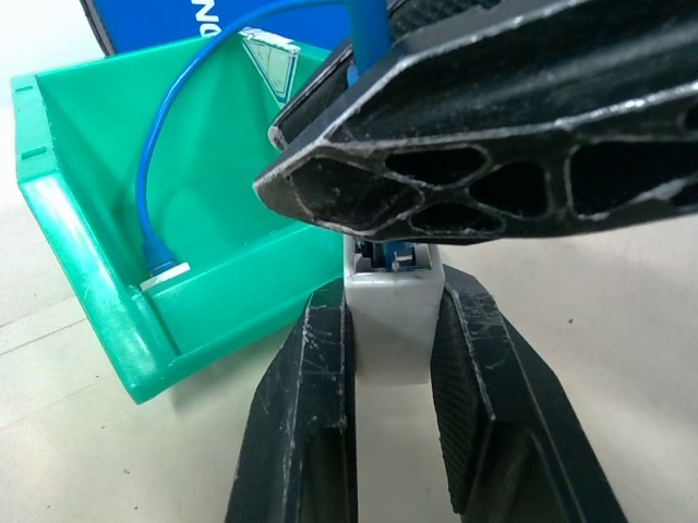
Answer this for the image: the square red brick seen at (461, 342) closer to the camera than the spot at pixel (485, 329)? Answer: There isn't a square red brick in this view.
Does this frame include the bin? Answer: Yes.
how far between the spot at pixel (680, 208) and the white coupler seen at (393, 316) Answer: 4.5 cm.
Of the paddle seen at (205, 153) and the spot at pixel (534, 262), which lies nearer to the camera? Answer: I don't see any paddle in this image.
